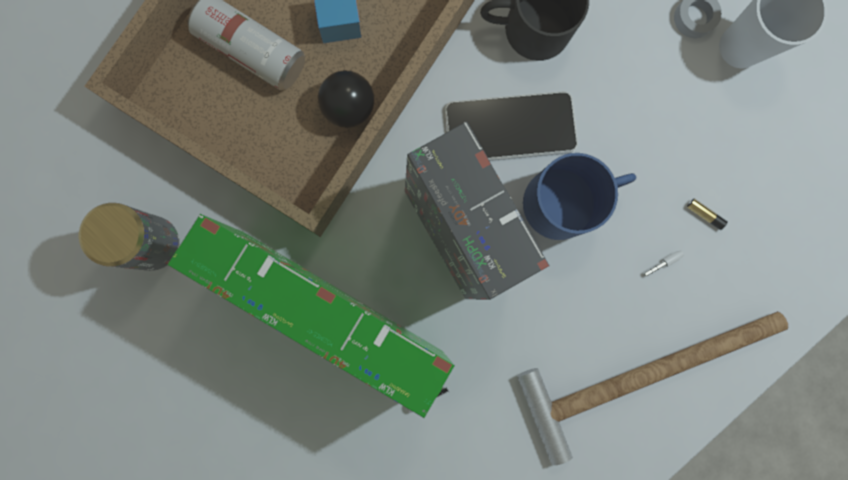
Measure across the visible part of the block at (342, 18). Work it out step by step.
True size: about 4.5 cm
Edge pixels: (318, 22), (357, 16)
Size in pixels = sqrt((357 - 318)^2 + (22 - 16)^2) = 39 px
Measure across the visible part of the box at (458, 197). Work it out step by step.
True size: about 14.9 cm
Edge pixels: (428, 143), (510, 287)
Size in pixels = sqrt((510 - 428)^2 + (287 - 143)^2) = 166 px
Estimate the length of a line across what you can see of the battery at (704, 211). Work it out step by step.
True size: about 5.3 cm
Edge pixels: (689, 201), (725, 226)
Size in pixels = sqrt((725 - 689)^2 + (226 - 201)^2) = 44 px
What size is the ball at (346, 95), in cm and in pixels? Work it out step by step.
True size: about 6.4 cm
Edge pixels: (346, 70), (346, 127)
Size in pixels = 127 - 70 = 57 px
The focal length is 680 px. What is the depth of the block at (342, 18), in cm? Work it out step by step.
Distance = focal length * true size / size in pixels = 680 * 4.5 / 39 = 78.5 cm
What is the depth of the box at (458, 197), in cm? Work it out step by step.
Distance = focal length * true size / size in pixels = 680 * 14.9 / 166 = 61.0 cm
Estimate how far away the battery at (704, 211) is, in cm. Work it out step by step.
Distance = focal length * true size / size in pixels = 680 * 5.3 / 44 = 81.9 cm
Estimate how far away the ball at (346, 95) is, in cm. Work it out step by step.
Distance = focal length * true size / size in pixels = 680 * 6.4 / 57 = 76.4 cm
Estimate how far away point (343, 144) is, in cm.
82.9
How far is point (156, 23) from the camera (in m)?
0.783
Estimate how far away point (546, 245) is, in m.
0.831
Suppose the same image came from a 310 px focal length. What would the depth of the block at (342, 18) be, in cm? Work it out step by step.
Distance = focal length * true size / size in pixels = 310 * 4.5 / 39 = 35.8 cm
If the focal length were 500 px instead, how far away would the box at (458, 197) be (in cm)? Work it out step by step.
Distance = focal length * true size / size in pixels = 500 * 14.9 / 166 = 44.9 cm
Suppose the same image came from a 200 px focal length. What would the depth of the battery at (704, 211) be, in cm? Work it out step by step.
Distance = focal length * true size / size in pixels = 200 * 5.3 / 44 = 24.1 cm
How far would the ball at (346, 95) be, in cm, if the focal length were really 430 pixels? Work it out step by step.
Distance = focal length * true size / size in pixels = 430 * 6.4 / 57 = 48.3 cm
